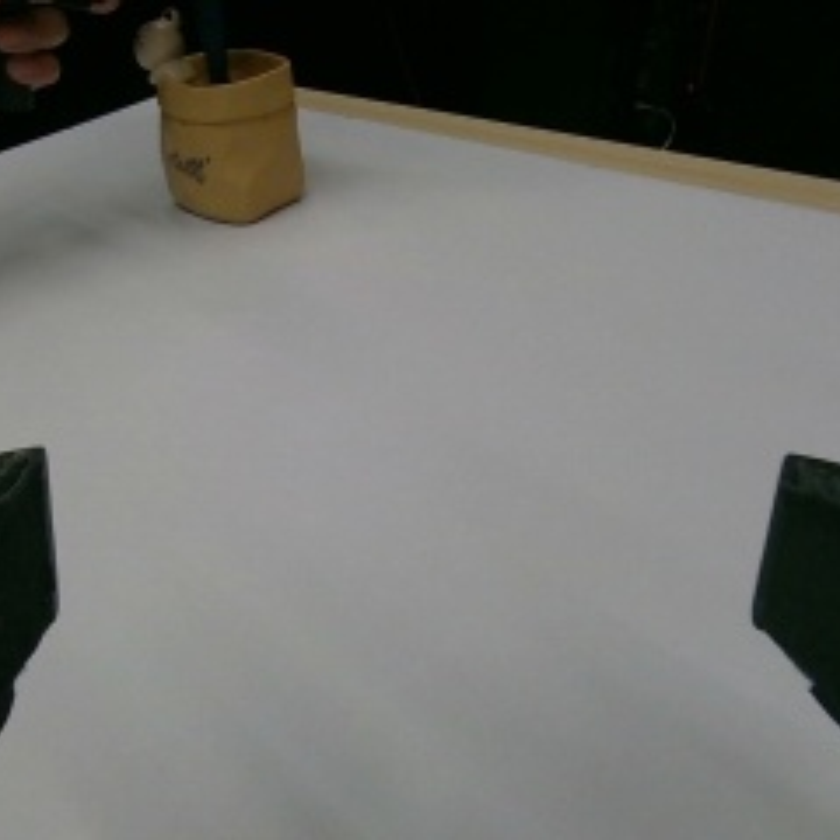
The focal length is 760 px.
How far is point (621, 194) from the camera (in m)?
0.409
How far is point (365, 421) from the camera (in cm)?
28.0
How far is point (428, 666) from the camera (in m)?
0.197
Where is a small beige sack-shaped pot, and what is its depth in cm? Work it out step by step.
Position in the image: (229, 124)
Opposite edges: (225, 86), (238, 222)
Apparent size = √((238 - 225)² + (222 - 86)²) = 137 px
Physical size ≈ 7.1 cm
Depth = focal length · physical size / apparent size = 760 · 7.1 / 137 = 39.4 cm
